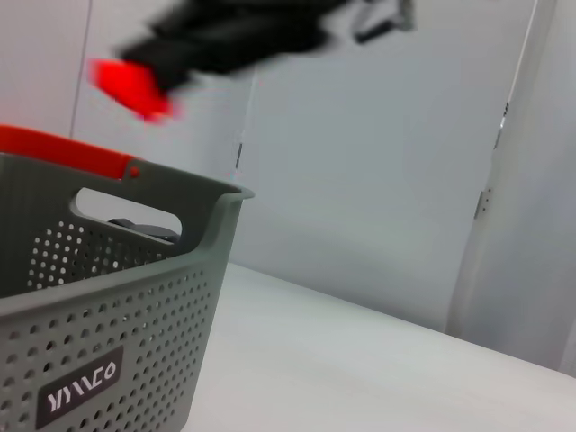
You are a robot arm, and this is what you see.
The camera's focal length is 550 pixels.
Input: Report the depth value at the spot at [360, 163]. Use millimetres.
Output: 859 mm.
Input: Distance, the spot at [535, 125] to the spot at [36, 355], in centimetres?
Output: 77.4 cm.
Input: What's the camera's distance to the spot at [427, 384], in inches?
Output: 24.1 in.
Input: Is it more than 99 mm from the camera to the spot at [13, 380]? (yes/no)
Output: Yes.
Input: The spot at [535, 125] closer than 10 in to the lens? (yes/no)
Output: No.
